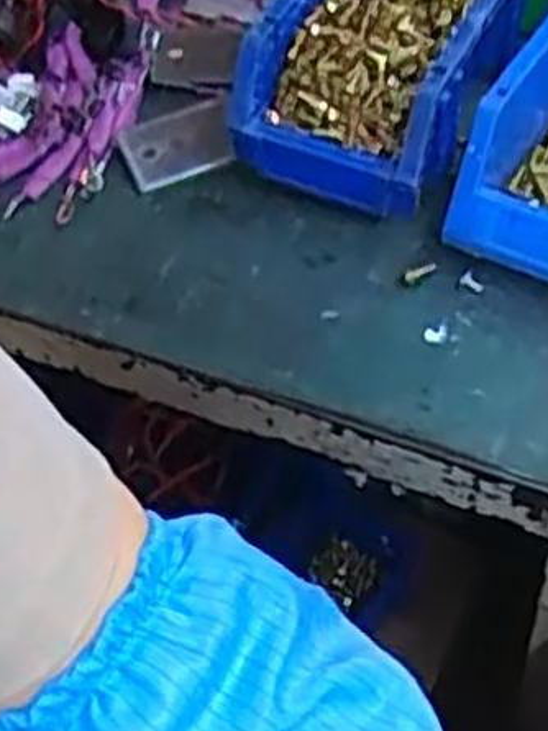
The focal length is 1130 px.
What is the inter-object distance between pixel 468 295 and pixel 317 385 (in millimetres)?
88

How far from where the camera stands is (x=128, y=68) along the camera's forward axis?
62.3cm

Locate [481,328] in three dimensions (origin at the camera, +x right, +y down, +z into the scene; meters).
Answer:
(0.097, -0.017, 0.521)

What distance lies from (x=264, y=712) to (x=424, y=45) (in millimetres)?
375

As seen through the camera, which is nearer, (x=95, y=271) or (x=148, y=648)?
(x=148, y=648)

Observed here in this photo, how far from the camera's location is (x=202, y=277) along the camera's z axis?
559mm

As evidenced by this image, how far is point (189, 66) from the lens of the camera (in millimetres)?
620

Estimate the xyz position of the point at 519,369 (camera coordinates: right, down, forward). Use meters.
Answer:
(0.112, 0.002, 0.508)

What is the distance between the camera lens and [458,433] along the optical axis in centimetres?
48.0

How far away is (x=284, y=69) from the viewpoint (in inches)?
21.85

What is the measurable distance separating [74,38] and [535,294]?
0.294 m

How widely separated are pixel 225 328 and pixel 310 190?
8.6cm

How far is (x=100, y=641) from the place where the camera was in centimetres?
27.6

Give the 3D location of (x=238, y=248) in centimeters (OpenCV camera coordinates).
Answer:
(-1.7, -5.9, 57.2)

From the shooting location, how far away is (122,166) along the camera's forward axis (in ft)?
1.948

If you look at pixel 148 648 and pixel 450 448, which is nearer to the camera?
pixel 148 648

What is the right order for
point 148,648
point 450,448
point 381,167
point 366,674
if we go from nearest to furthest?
point 148,648
point 366,674
point 450,448
point 381,167

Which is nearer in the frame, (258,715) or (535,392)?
(258,715)

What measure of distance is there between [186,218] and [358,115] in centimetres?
10.4

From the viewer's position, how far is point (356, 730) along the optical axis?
1.007 ft

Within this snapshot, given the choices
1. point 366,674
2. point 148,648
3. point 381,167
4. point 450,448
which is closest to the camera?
point 148,648

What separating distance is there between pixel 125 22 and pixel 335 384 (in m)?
0.250

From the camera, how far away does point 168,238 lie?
0.578 m
